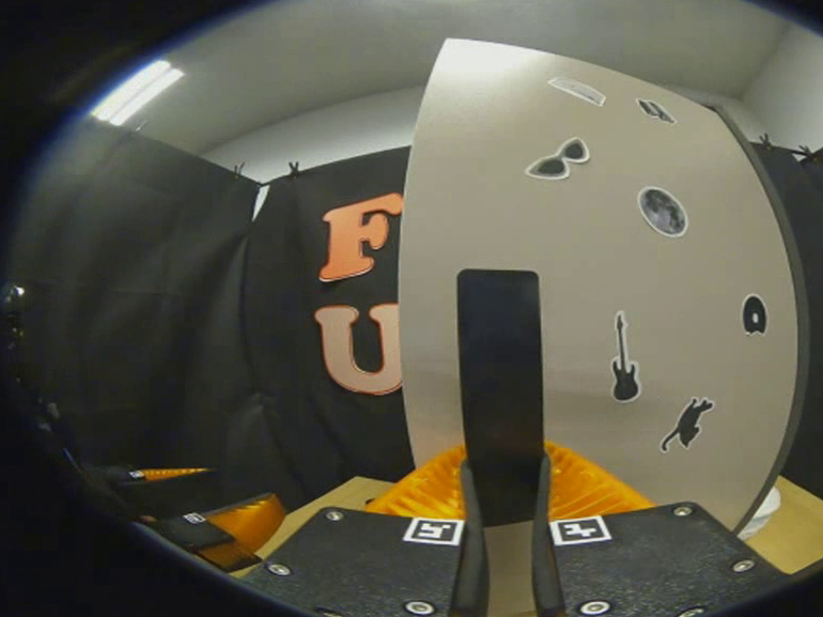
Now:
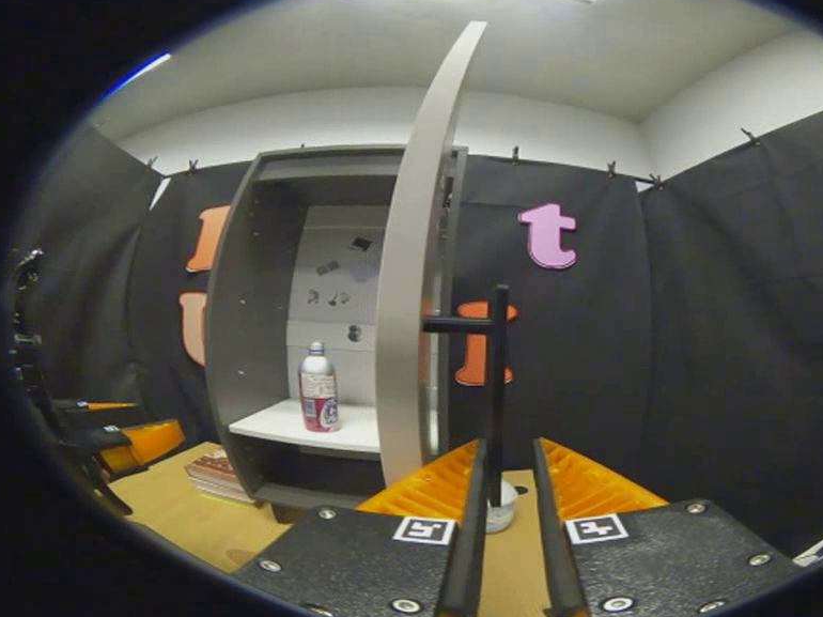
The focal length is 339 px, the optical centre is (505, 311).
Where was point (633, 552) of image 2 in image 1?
on the gripper
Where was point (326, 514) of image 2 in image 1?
on the gripper
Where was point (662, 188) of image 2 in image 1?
[816, 159]
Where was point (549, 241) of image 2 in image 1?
hidden
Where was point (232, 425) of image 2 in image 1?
hidden
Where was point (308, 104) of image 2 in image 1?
[423, 99]
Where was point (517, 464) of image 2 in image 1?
hidden
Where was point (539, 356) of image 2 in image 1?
hidden
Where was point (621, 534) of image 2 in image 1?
on the gripper
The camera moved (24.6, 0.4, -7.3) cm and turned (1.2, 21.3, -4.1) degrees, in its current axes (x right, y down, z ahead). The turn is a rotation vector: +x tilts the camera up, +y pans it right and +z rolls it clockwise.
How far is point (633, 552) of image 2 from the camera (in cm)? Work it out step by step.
Match in image 1: it moves with the camera, so can't triangulate
Estimated depth ≈ 5.0 cm
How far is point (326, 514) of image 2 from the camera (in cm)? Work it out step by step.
Match in image 1: it moves with the camera, so can't triangulate
Estimated depth ≈ 6.1 cm
